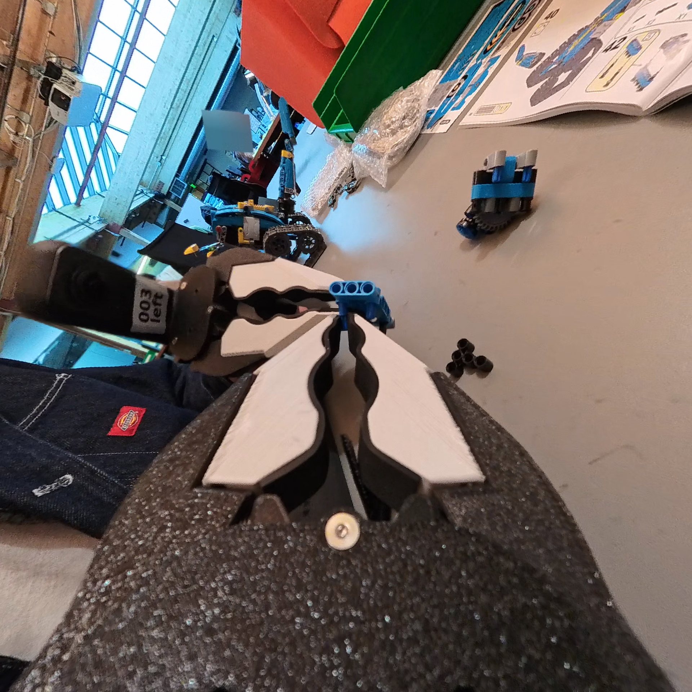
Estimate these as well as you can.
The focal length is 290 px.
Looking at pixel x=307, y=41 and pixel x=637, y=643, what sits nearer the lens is pixel x=637, y=643.
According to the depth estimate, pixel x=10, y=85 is 131.7 in from the camera.
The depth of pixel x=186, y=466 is 2.6 in.
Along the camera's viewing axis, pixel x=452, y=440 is 2.9 in out.
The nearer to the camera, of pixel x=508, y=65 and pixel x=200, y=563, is pixel x=200, y=563.
